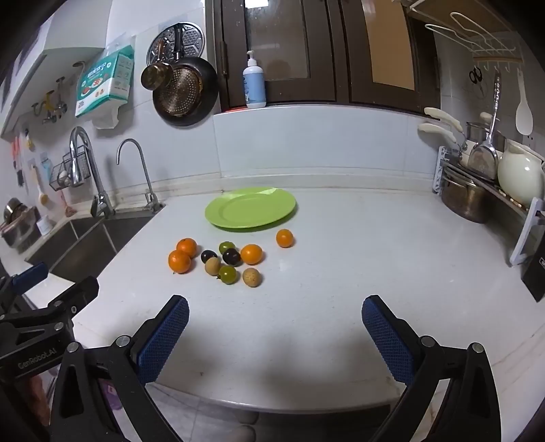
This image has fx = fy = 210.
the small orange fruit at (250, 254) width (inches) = 1.4
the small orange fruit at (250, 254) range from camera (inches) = 13.1
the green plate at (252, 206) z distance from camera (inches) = 20.6
